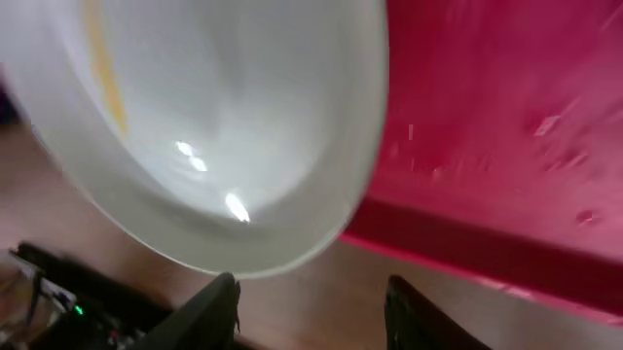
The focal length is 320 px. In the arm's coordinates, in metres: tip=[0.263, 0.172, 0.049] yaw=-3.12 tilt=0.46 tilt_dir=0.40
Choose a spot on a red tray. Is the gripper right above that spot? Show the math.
Red tray: at (492, 205)
Going straight down, the gripper lands at: (362, 191)
Error right in the image ≈ 0.048 m
Error up in the image ≈ 0.009 m, ignoring height (the point only appears below the landing spot because of the viewpoint)
Image right, in the arm's axes = (cos(yaw), sin(yaw)) = (cos(-3.12), sin(-3.12)) = (-1.000, -0.022)
Image up, in the arm's axes = (-sin(yaw), cos(yaw)) = (0.022, -1.000)
Move = error right × image right + error up × image up = 0.048 × (-1.000, -0.022) + 0.009 × (0.022, -1.000) = (-0.048, -0.010) m
Target = tip + move = (0.263, 0.172) + (-0.048, -0.010) = (0.215, 0.162) m
Distance to move = √((-0.048)² + (-0.010)²) = 0.049 m
Lined up (within 0.02 m)? 0.049 ≥ 0.02, so no
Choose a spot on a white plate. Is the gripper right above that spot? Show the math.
White plate: at (201, 102)
Going straight down, the gripper lands at: (362, 191)
Error right in the image ≈ -0.073 m
Error up in the image ≈ 0.031 m
Image right, in the arm's axes = (cos(yaw), sin(yaw)) = (cos(-3.12), sin(-3.12)) = (-1.000, -0.022)
Image up, in the arm's axes = (-sin(yaw), cos(yaw)) = (0.022, -1.000)
Move = error right × image right + error up × image up = -0.073 × (-1.000, -0.022) + 0.031 × (0.022, -1.000) = (0.074, -0.029) m
Target = tip + move = (0.263, 0.172) + (0.074, -0.029) = (0.337, 0.143) m
Distance to move = √(0.074² + (-0.029)²) = 0.079 m
Lined up (within 0.02 m)? 0.079 ≥ 0.02, so no
